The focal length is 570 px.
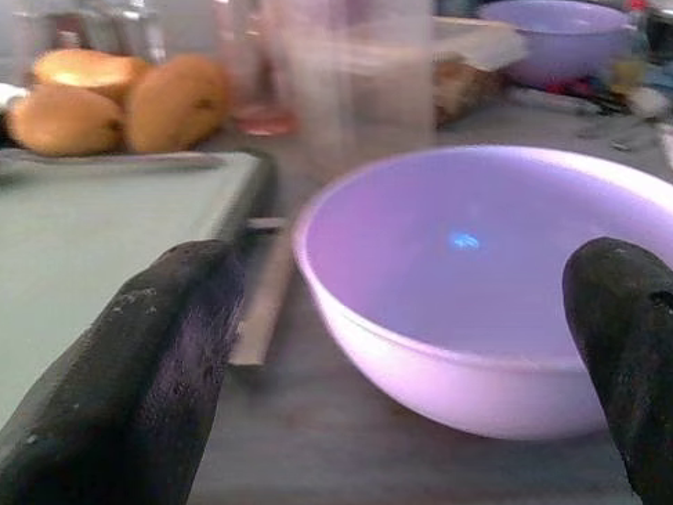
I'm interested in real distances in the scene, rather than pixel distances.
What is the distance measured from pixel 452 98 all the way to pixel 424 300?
10.09 inches

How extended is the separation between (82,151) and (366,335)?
0.33 metres

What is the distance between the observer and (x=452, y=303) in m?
0.23

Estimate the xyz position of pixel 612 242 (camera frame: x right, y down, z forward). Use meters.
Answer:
(0.046, -0.002, 0.092)

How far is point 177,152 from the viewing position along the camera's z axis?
38.6 centimetres

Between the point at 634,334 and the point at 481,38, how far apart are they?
39.8cm

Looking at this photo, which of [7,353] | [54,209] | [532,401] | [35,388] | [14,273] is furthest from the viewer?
[54,209]

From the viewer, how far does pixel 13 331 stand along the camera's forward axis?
23.5cm

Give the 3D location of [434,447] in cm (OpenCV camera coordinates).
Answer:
(3.3, 6.4, 18.6)

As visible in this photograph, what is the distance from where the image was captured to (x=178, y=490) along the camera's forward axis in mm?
74

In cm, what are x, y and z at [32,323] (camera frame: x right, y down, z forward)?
(-12.3, 2.9, 23.8)

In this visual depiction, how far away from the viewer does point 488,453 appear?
0.18 m

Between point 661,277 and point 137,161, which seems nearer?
point 661,277

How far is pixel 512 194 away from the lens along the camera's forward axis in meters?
0.24

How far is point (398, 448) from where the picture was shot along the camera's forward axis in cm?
18.7

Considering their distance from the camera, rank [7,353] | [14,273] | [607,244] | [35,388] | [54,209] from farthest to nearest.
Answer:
1. [54,209]
2. [14,273]
3. [7,353]
4. [607,244]
5. [35,388]

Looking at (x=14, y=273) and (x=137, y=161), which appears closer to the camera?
(x=14, y=273)

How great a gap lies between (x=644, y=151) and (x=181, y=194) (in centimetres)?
30.9

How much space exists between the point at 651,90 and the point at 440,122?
0.19 metres

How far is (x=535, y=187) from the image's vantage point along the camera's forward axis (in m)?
0.24

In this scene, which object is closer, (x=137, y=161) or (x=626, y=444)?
(x=626, y=444)

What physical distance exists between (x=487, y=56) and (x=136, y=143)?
10.23 inches

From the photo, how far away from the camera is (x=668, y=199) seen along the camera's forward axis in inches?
7.75
